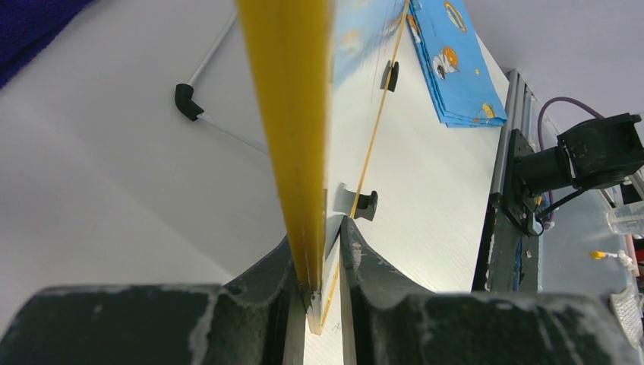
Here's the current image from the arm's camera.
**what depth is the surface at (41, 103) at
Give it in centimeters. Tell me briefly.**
I'd say 17.5 centimetres.

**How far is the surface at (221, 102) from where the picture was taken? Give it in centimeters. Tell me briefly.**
Close to 24.2 centimetres.

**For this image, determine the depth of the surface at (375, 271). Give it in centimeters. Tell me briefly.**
Estimated at 8.5 centimetres.

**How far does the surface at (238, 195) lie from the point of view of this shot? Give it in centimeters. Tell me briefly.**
The depth is 22.9 centimetres.

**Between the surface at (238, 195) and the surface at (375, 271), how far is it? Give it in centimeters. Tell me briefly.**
About 16.2 centimetres apart.

